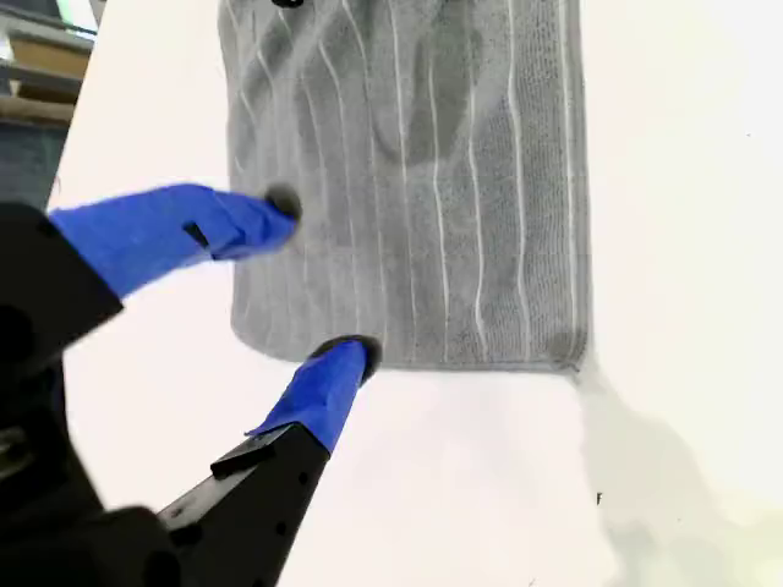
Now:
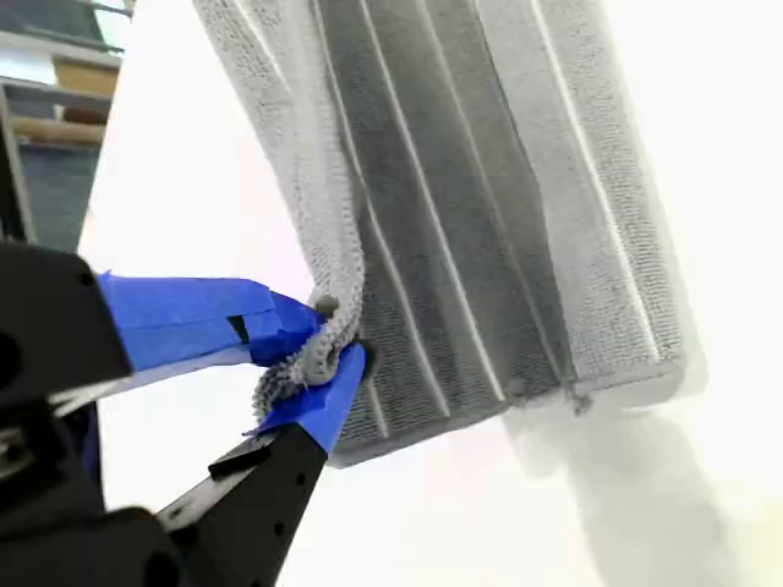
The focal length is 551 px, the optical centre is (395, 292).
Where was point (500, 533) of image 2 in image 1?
[377, 394]
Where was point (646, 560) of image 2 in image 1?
[458, 392]
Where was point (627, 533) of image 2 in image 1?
[448, 377]
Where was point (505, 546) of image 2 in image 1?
[380, 401]
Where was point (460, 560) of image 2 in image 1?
[351, 418]
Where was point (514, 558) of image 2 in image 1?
[385, 408]
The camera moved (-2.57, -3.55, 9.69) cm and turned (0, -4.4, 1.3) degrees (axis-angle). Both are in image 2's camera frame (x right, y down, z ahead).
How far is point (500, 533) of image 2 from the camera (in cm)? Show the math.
In image 1: (377, 394)
Lens distortion: small
Without the rotation = (377, 394) rotated by (0, 4.4, -1.3) degrees = (422, 394)
Parallax in y = 394 - 533 = -139 px
Pixels from centre = 394 - 292 = 102 px
Depth = (focal length * move down - pixels from centre * move ahead) / parallax = (551 * (-3.55) - 102 * 9.69) / (-139) = (-1956.05 - 988.38) / (-139) = -2944.43 / (-139) = 21.2 cm
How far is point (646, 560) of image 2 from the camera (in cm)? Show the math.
In image 1: (458, 392)
Lens distortion: small
Without the rotation = (458, 392) rotated by (0, 4.4, -1.3) degrees = (504, 391)
Parallax in y = 391 - 560 = -169 px
Pixels from centre = 391 - 292 = 99 px
Depth = (focal length * move down - pixels from centre * move ahead) / parallax = (551 * (-3.55) - 99 * 9.69) / (-169) = (-1956.05 - 959.31) / (-169) = -2915.36 / (-169) = 17.3 cm
